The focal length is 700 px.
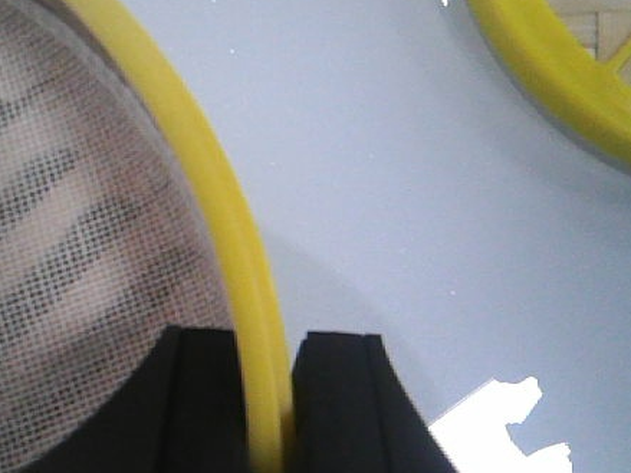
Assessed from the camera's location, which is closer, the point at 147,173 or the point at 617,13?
the point at 147,173

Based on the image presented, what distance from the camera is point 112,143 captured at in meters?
0.141

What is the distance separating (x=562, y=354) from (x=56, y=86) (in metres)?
0.183

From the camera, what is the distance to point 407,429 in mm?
90

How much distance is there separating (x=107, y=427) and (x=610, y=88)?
8.26 inches

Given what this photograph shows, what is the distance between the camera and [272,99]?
0.796 feet

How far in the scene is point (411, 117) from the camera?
0.249 metres

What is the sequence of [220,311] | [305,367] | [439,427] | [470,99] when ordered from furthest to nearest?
[470,99] > [439,427] > [220,311] > [305,367]

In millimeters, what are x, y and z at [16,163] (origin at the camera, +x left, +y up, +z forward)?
(61, 15, 142)

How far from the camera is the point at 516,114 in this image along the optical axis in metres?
0.255

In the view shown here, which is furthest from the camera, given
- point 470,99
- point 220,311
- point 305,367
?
point 470,99

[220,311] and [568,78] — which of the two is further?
[568,78]

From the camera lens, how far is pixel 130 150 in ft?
0.461

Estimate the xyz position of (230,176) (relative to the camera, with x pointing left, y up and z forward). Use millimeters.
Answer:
(12, 8, 98)

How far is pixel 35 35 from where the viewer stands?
0.457ft

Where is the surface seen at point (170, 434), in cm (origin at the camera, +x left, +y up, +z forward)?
(1.8, -2.4, 8.6)

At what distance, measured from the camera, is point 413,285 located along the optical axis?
0.239m

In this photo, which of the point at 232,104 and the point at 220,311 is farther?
the point at 232,104

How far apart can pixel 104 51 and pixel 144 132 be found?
30mm

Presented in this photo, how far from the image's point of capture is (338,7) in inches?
9.93

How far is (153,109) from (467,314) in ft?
0.544

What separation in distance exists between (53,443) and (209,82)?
5.54 inches

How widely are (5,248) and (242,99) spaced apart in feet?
0.389
